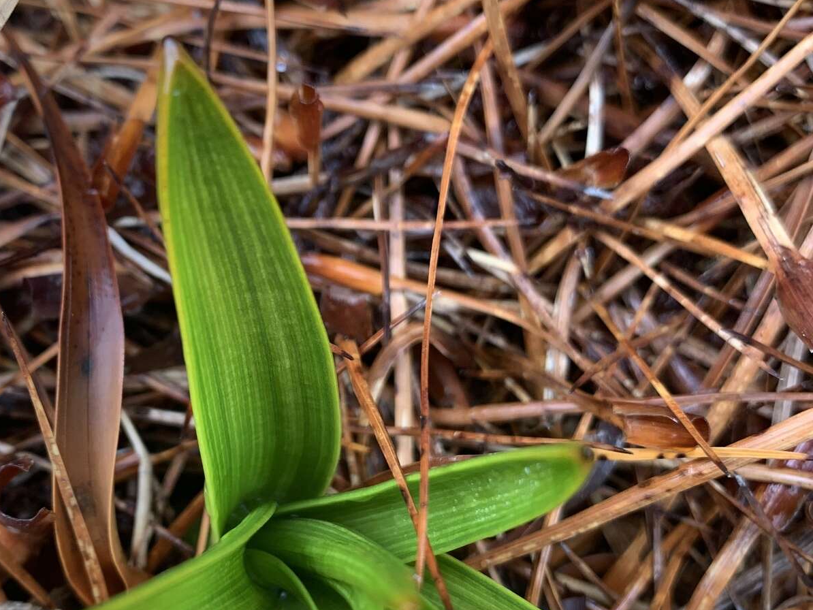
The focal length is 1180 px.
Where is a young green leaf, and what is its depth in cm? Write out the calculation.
Location: (240, 309)
Opposite edges: (169, 41), (282, 497)
Size in the image = √((282 - 169)² + (497 - 41)²) = 470 px
True size ≈ 3.9 cm
Depth = focal length · true size / size in the image = 1180 · 3.9 / 470 = 9.8 cm
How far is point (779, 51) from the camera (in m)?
0.116
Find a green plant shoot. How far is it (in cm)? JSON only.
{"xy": [293, 476], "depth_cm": 10.2}
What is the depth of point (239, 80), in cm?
12.5
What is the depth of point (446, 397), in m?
0.118
